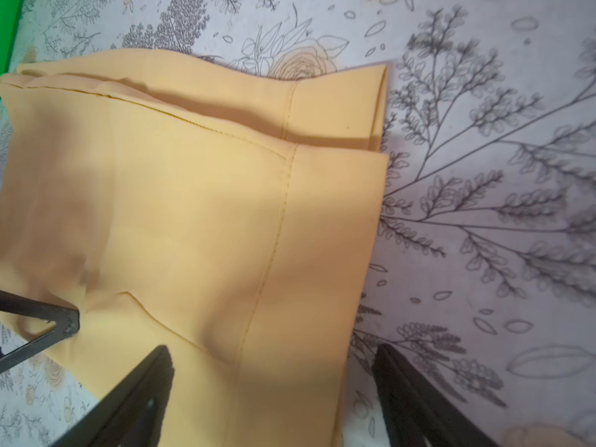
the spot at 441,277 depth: 4.0 inches
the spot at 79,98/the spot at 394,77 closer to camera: the spot at 394,77
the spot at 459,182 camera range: 4.0 inches
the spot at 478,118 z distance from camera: 3.9 inches
